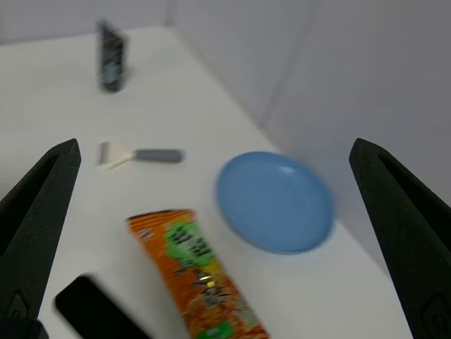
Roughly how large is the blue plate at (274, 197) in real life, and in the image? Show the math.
Real size ≈ 20.0 cm
Opposite edges: (218, 176), (330, 229)
Size in pixels = √((330 - 218)² + (229 - 176)²) = 124 px
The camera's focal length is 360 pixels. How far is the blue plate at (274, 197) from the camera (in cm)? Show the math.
Depth = focal length · real size / size in pixels = 360 · 20.0 / 124 = 58.1 cm
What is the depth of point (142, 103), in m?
0.713
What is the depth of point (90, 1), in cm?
77.7
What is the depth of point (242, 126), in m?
0.725
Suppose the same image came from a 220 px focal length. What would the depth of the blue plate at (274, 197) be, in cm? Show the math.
Depth = focal length · real size / size in pixels = 220 · 20.0 / 124 = 35.5 cm
